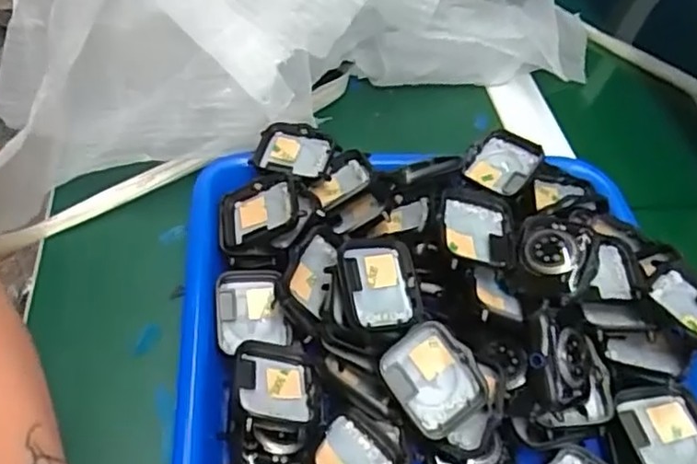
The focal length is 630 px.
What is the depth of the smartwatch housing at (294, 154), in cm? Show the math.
Edges: (255, 150), (335, 150)
True span ≈ 4.6 cm
Apparent span = 335 − 255 = 80 px
Distance = focal length × true span ÷ apparent span = 630 × 4.6 ÷ 80 = 36.2 cm
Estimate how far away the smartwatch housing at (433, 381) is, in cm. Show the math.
Edges: (401, 338), (467, 418)
True span ≈ 4.6 cm
Apparent span = √((467 − 401)² + (418 − 338)²) = 104 px
Distance = focal length × true span ÷ apparent span = 630 × 4.6 ÷ 104 = 27.9 cm
